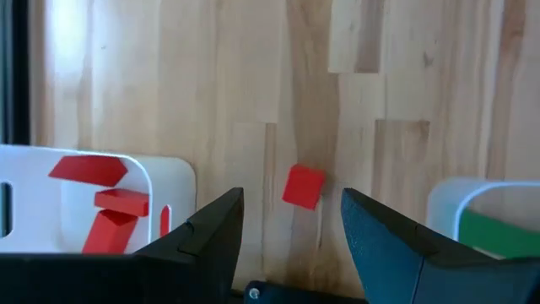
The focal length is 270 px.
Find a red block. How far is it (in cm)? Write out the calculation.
Position in the image: (301, 186)
Endpoints: (286, 181), (321, 191)
Apparent size = sqrt((321 - 286)**2 + (191 - 181)**2) = 36 px
True size ~ 3.1 cm
Depth = focal length * true size / apparent size = 270 * 3.1 / 36 = 23.2 cm
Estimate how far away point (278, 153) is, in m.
0.265
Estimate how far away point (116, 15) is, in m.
0.300
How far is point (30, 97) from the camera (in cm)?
33.7
